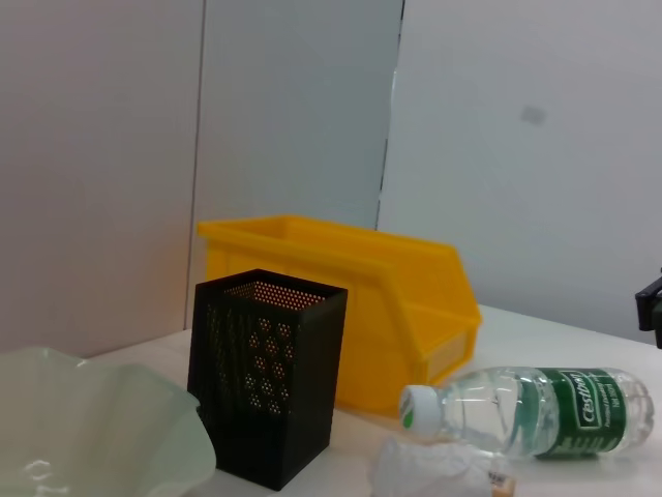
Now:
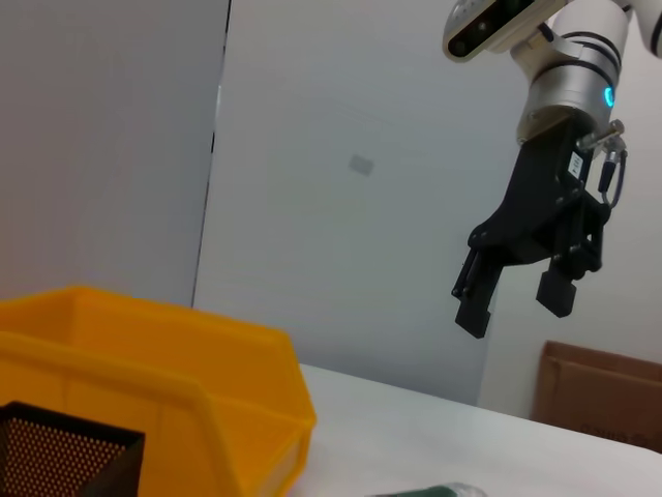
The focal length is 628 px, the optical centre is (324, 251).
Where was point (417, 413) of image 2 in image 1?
[586, 343]
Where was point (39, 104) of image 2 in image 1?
[258, 71]
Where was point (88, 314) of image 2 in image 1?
[296, 236]
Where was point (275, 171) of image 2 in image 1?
[449, 126]
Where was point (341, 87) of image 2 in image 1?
[513, 42]
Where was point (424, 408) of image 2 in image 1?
[594, 340]
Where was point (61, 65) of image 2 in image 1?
[273, 40]
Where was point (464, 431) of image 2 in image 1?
[634, 359]
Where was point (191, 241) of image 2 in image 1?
[374, 193]
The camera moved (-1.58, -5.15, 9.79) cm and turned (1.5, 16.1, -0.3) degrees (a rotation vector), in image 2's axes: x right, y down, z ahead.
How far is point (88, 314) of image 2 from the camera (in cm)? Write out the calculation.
Match in image 1: (296, 236)
Lens distortion: small
Corrected for the turn = (296, 236) rotated by (-1.5, -16.1, 0.3) degrees = (112, 252)
Parallax in y = 252 - 314 = -62 px
Pixels from centre = 252 - 251 = 1 px
Depth = (focal length * move down - pixels from centre * move ahead) / parallax = (628 * (-5.15) - 1 * 9.79) / (-62) = (-3234.2 - 9.79) / (-62) = -3243.99 / (-62) = 52.3 cm
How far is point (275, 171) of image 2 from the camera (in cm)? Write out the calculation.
Match in image 1: (449, 126)
Lens distortion: small
Corrected for the turn = (449, 126) rotated by (-1.5, -16.1, 0.3) degrees = (271, 145)
Parallax in y = 145 - 171 = -26 px
Pixels from centre = 145 - 251 = -106 px
Depth = (focal length * move down - pixels from centre * move ahead) / parallax = (628 * (-5.15) - (-106) * 9.79) / (-26) = (-3234.2 - (-1037.74)) / (-26) = -2196.46 / (-26) = 84.5 cm
